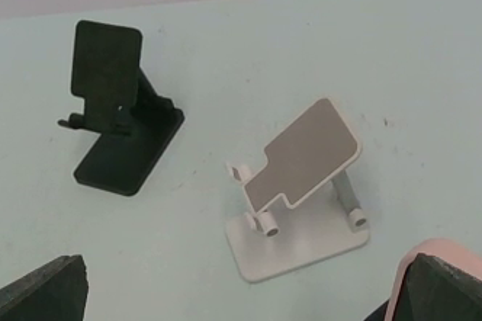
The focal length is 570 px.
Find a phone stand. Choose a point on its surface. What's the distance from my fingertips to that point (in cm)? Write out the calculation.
Where the fingertips would meet: pixel (245, 268), depth ≈ 14.9 cm
Phone stand: pixel (122, 127), depth ≈ 50.3 cm
Ahead = object depth - fingertip depth = 50.3 - 14.9 = 35.4 cm
Right of the fingertips ≈ -11.2 cm
Down from the fingertips ≈ -8.5 cm
Straight-line distance = √(ahead² + right² + down²) = √(35.4² + (-11.2)² + (-8.5)²) = 38.1 cm
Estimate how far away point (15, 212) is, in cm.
53.4
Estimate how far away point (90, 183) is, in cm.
53.8
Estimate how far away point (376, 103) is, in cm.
56.3
